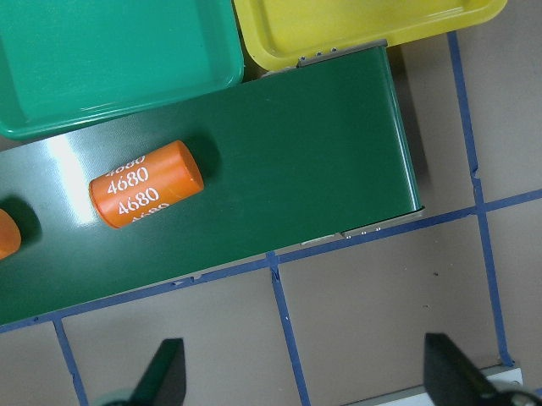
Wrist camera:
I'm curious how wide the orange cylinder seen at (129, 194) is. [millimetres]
roughly 47mm
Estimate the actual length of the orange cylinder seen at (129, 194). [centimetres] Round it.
I'd say 9cm.
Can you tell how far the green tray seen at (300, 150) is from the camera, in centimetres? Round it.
The depth is 35cm.
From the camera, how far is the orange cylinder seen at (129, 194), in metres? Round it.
0.32m.
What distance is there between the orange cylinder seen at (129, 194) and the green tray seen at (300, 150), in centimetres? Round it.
Straight line: 15cm.
